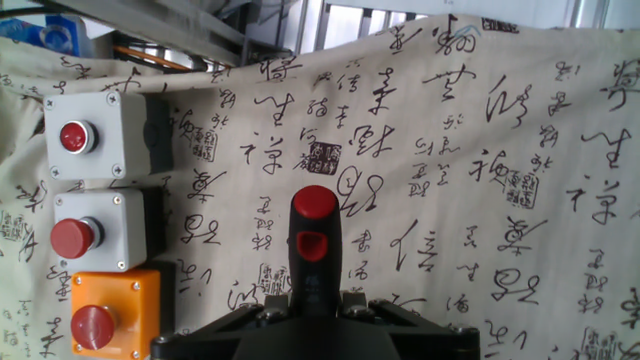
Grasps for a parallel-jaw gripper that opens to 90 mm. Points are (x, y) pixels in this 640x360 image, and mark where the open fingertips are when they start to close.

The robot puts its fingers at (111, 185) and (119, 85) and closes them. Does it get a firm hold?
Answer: Yes

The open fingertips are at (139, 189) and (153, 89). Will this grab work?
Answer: No

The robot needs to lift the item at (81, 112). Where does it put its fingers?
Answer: [[81, 88], [115, 184]]

